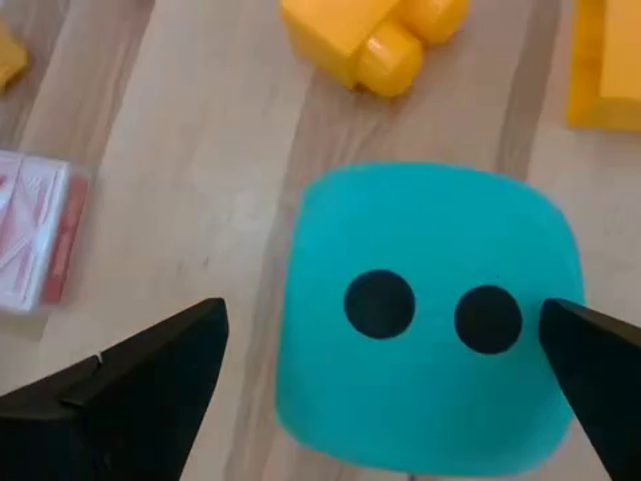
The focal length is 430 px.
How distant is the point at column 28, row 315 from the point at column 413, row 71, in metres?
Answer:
0.210
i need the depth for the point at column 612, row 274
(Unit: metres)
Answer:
0.175
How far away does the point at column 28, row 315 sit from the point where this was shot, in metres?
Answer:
0.215
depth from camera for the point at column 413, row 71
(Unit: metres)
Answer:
0.176
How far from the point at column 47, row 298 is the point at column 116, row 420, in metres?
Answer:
0.166
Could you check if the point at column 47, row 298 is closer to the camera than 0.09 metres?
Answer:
No.
